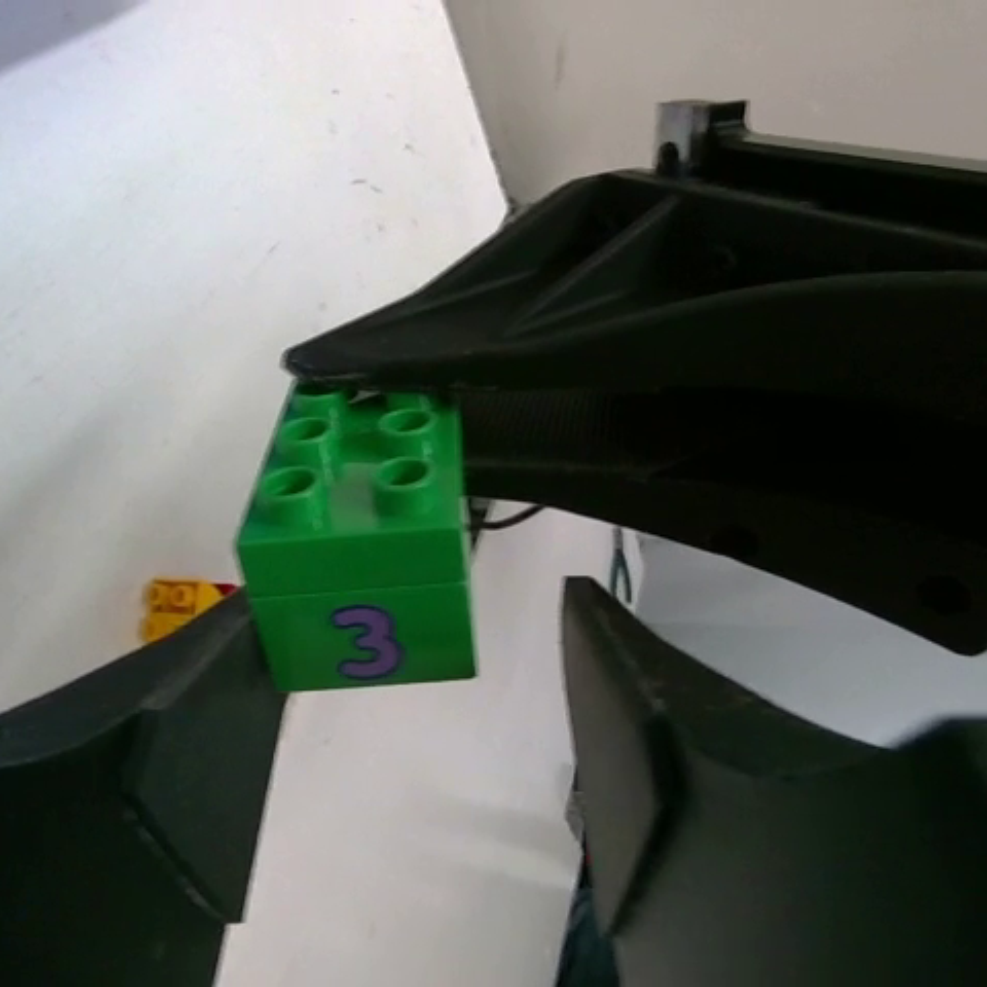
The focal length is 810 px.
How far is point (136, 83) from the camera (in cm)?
37.6
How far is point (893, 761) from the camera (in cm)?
4.0
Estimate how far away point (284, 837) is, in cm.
45.8
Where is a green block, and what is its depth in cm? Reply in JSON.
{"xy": [395, 636], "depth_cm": 11.9}
